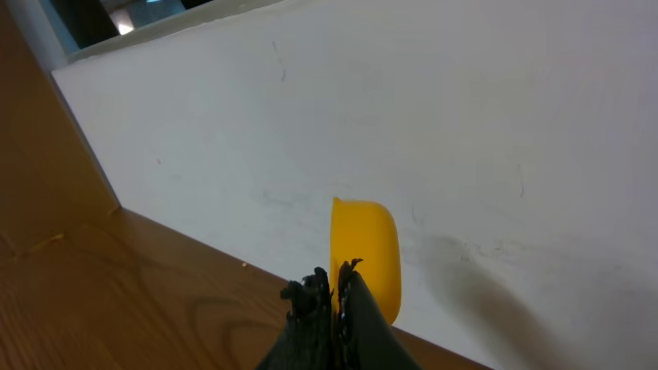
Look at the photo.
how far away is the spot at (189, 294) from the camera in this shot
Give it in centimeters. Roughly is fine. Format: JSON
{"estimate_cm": 51}
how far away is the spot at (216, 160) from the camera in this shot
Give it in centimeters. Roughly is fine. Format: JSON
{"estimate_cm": 47}
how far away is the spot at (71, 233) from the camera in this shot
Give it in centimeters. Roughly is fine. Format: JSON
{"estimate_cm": 79}
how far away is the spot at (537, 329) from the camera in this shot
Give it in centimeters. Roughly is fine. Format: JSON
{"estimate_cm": 27}
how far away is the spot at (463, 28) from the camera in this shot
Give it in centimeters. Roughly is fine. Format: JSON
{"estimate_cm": 21}
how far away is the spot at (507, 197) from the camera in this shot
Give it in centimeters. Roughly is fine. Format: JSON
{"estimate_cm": 24}
